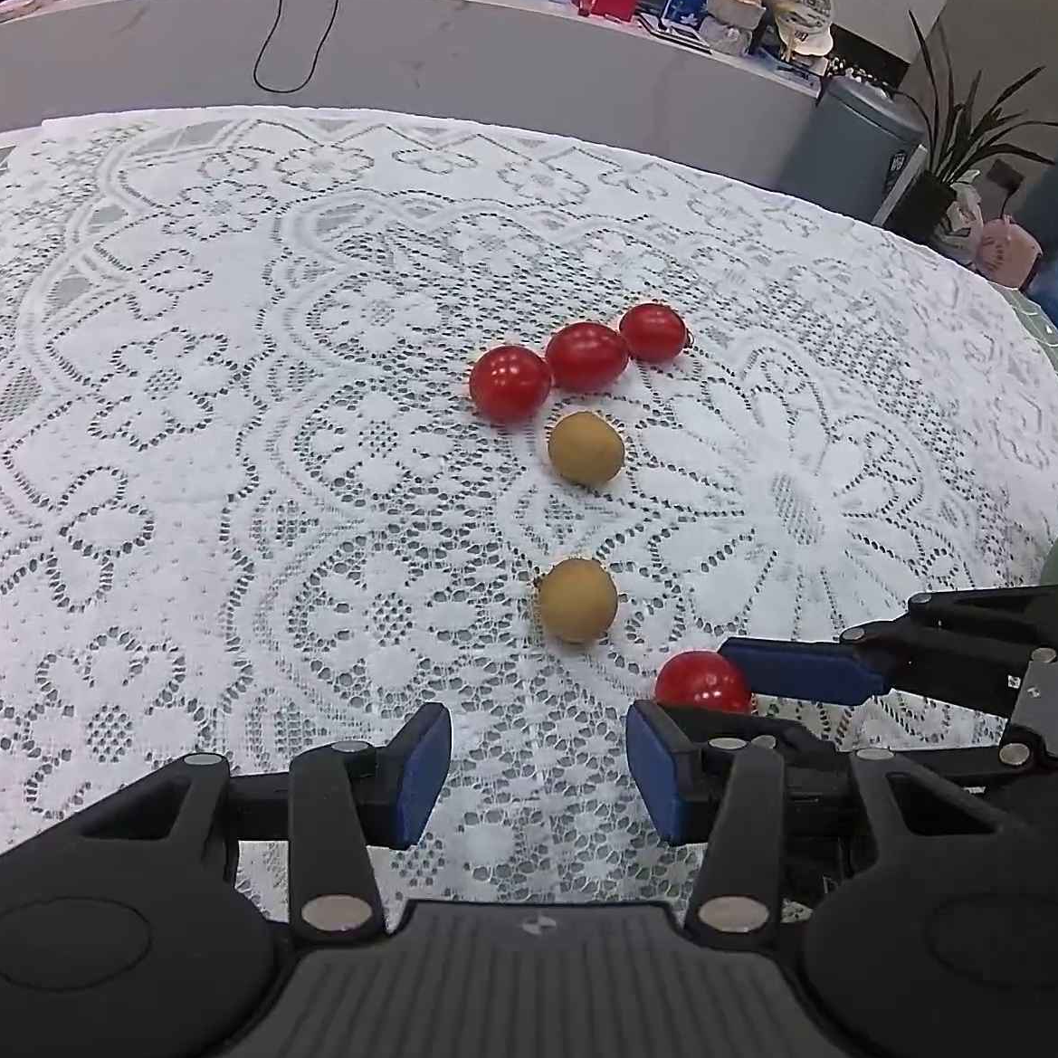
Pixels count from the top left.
distance from camera to the yellow fruit seen at <576, 599>? A rough figure will do. Write numbers in words. Twenty-one centimetres.
Would the yellow fruit seen at <576, 599> go between two walls 5 centimetres apart? Answer yes or no. Yes.
